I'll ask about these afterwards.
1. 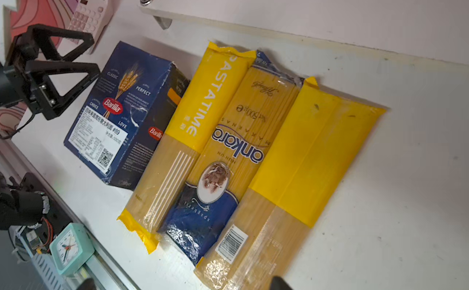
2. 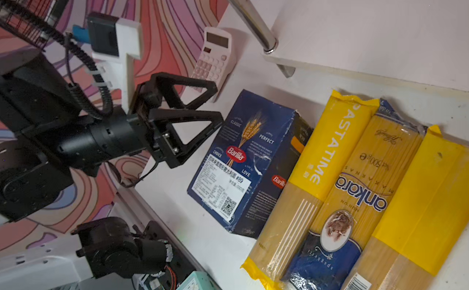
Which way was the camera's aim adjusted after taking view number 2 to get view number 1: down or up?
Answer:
Down.
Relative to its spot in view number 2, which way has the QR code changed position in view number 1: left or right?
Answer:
Left.
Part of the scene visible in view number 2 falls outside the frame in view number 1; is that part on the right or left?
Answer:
Left.
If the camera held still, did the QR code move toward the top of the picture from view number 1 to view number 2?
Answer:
No.
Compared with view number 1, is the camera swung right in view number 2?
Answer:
No.
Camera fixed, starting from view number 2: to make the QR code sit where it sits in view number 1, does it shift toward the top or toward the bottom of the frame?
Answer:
Toward the top.
